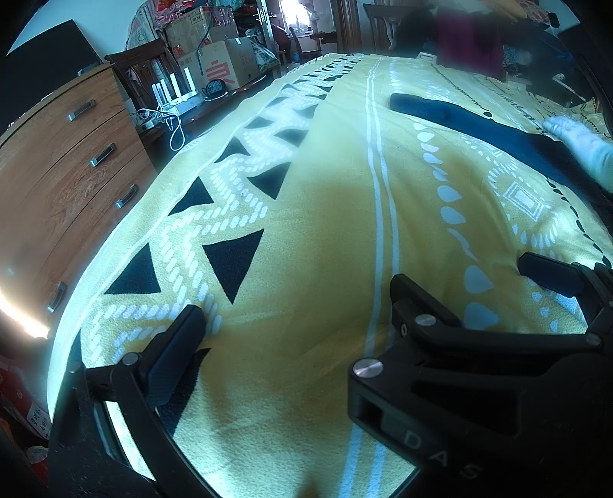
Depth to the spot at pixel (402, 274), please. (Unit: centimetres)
12.0 cm.
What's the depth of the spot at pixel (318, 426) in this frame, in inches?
3.2 in.
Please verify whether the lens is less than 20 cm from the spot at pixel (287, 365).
Yes.
